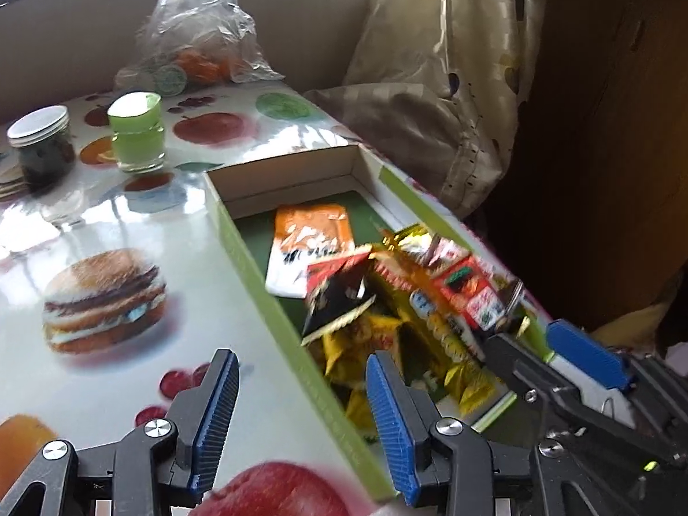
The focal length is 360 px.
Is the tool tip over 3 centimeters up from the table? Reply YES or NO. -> YES
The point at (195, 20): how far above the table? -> 11.0 centimeters
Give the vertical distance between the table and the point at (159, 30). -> 9.9 centimeters
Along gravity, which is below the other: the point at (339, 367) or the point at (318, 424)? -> the point at (318, 424)
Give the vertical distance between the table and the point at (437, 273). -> 4.4 centimeters
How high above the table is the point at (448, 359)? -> 2.2 centimeters
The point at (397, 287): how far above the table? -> 2.4 centimeters
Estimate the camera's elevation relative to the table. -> 18.9 centimeters
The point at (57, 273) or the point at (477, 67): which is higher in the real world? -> the point at (477, 67)
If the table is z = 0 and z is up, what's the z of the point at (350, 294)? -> 6.6 centimeters
